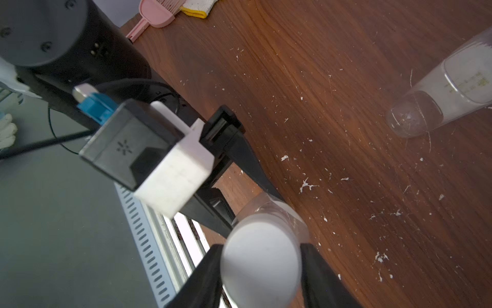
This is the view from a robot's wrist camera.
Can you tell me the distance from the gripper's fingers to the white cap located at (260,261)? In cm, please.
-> 1.7 centimetres
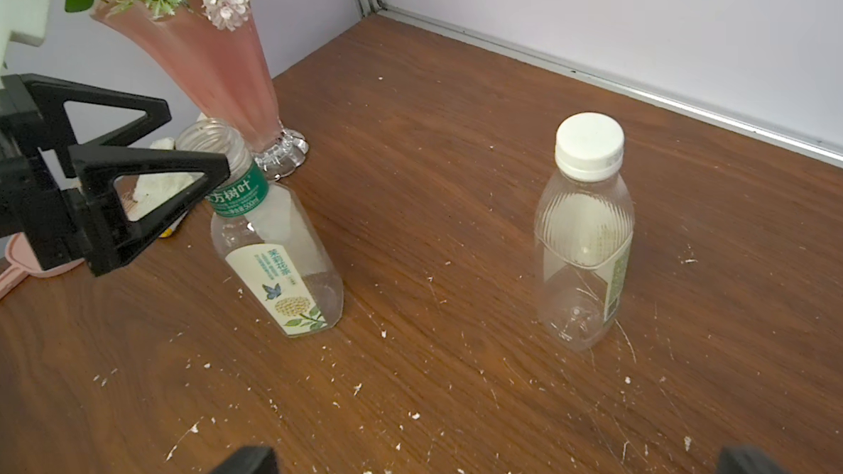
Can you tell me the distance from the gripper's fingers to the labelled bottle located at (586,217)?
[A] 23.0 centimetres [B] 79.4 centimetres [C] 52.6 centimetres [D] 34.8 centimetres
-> A
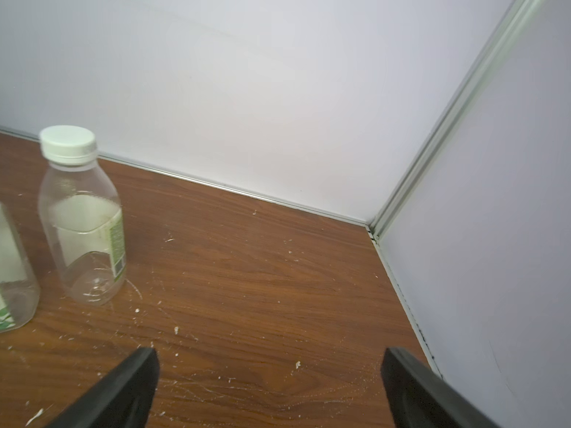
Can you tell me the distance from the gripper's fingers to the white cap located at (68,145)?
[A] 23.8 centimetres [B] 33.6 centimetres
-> A
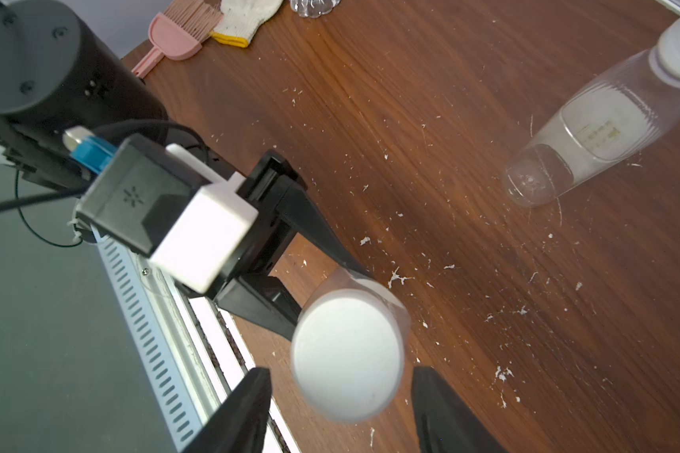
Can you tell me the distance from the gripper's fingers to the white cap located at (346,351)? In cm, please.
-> 1.7 centimetres
